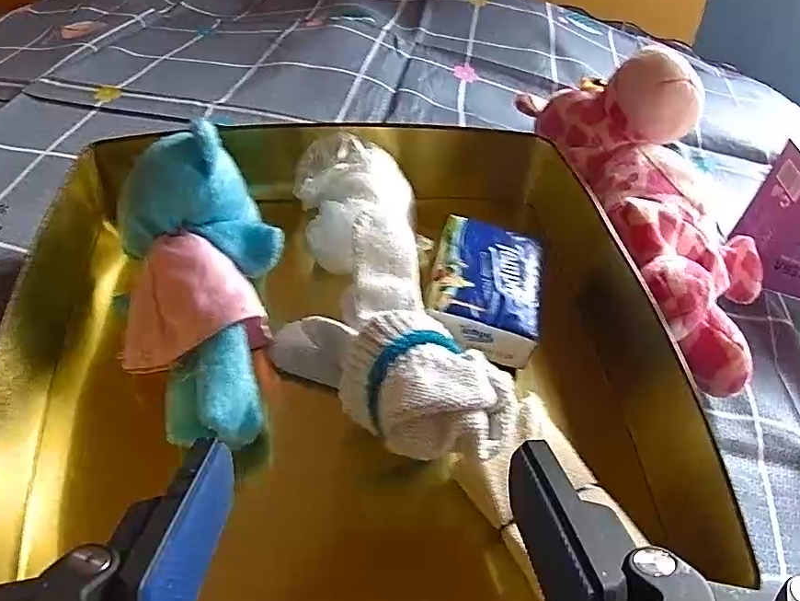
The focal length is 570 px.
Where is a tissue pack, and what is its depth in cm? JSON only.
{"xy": [492, 291], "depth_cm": 25.5}
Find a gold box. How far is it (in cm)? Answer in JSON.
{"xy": [639, 301], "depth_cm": 23.8}
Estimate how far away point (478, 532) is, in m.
0.21
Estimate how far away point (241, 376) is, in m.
0.21
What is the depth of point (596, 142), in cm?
38.4
